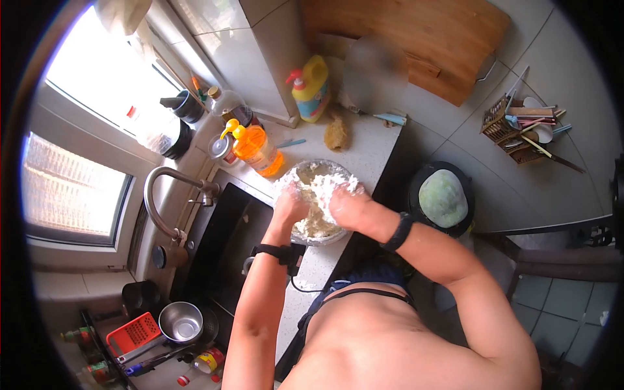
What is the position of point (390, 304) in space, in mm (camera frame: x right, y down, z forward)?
(136, 204, 350)

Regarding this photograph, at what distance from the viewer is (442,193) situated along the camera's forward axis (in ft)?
1.621

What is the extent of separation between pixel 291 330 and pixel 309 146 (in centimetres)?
62.9

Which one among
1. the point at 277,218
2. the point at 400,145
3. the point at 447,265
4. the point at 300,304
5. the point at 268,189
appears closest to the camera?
the point at 447,265

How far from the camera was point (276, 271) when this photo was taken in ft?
1.043

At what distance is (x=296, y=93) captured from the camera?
49.8 cm

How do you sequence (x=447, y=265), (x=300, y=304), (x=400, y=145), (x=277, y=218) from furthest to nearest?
1. (x=400, y=145)
2. (x=300, y=304)
3. (x=277, y=218)
4. (x=447, y=265)

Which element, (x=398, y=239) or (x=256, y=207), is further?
(x=256, y=207)

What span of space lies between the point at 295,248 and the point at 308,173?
0.852 ft

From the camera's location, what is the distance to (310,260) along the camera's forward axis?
596 millimetres

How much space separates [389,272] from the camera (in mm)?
558

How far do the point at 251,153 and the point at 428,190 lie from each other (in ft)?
1.681

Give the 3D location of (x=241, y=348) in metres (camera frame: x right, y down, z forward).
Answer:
(-0.121, 0.214, 0.220)

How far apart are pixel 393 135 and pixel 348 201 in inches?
17.14

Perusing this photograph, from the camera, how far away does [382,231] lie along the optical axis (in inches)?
11.69

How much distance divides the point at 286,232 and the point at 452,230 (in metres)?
0.592

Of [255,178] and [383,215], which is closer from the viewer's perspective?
[383,215]

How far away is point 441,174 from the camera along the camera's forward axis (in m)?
0.510

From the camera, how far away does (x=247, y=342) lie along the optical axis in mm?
232

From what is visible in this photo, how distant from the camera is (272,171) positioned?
64.8cm

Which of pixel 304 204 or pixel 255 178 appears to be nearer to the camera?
pixel 304 204

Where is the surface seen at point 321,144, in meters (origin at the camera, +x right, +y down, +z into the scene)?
(-0.005, -0.201, 0.656)

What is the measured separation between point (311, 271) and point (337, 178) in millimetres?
333
